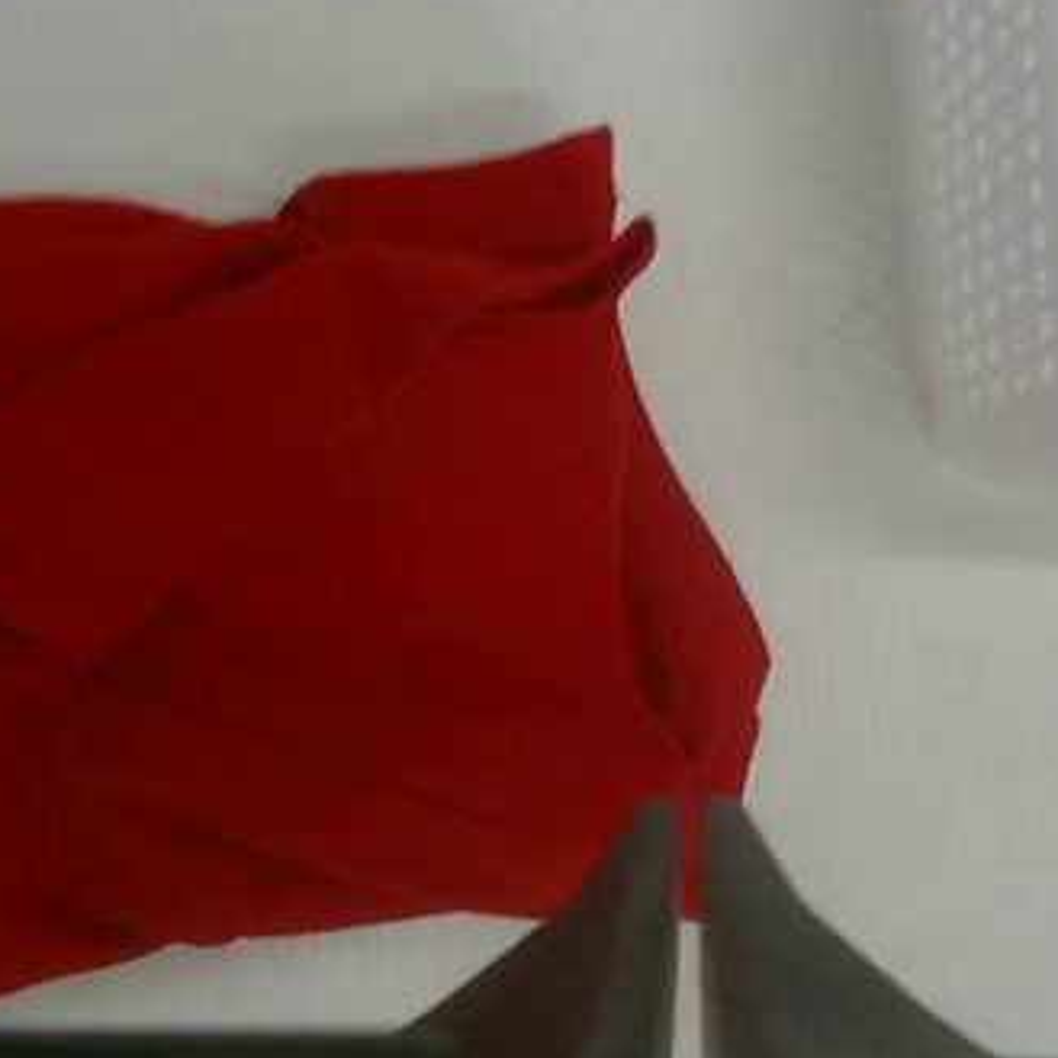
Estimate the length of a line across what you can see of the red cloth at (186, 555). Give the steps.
Actual size ~ 15.7 cm
Edge pixels: (160, 212), (216, 940)
Apparent size = sqrt((216 - 160)**2 + (940 - 212)**2) = 730 px
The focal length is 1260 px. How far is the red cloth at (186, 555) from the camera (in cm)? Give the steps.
Distance = focal length * actual size / apparent size = 1260 * 15.7 / 730 = 27.1 cm
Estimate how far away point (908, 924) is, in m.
0.380
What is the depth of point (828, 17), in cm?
36.2
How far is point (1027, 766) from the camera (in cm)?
40.0
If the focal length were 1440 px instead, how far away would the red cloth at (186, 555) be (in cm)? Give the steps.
Distance = focal length * actual size / apparent size = 1440 * 15.7 / 730 = 31.0 cm
